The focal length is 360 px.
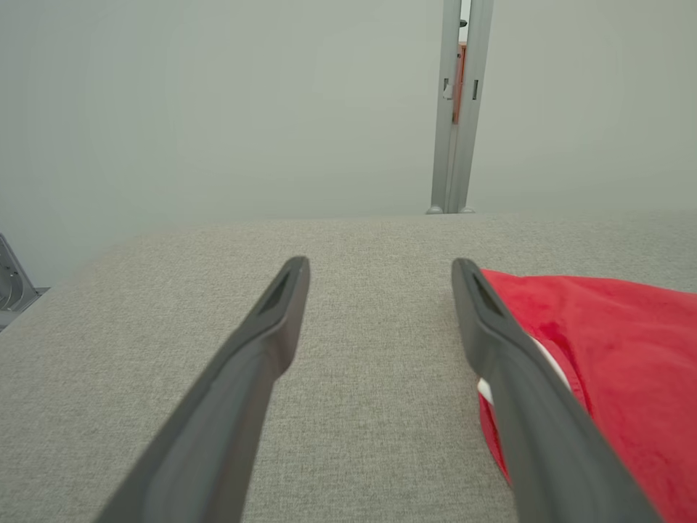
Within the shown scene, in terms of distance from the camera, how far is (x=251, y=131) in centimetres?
69.6

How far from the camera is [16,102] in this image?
2.179ft

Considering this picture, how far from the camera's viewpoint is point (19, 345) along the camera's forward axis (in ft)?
1.009

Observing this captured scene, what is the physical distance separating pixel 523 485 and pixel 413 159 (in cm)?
71.5

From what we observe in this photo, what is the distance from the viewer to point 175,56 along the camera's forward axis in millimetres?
625

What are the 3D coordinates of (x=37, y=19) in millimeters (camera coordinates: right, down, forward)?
(-534, -415, 591)

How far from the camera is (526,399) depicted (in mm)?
66

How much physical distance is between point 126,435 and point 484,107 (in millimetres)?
711

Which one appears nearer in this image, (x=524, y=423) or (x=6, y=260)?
(x=524, y=423)

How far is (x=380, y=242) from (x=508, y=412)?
0.329 m

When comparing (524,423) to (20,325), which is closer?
(524,423)

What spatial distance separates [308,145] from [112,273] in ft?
1.440

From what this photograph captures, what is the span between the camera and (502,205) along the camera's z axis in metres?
0.765

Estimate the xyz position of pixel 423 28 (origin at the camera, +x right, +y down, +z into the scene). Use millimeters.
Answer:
(133, -411, 598)

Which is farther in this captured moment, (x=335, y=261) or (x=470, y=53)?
(x=470, y=53)

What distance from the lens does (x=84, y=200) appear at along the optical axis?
0.772 m

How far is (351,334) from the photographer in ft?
0.902

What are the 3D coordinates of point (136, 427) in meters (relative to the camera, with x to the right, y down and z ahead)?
(-0.130, 0.103, 0.227)

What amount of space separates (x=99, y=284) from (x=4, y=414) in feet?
0.502

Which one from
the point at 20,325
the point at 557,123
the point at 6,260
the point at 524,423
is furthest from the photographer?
the point at 6,260

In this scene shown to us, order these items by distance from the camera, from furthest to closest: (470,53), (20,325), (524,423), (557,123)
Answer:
(557,123) > (470,53) > (20,325) > (524,423)

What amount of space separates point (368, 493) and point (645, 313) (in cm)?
21.5

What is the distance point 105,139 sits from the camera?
0.704m
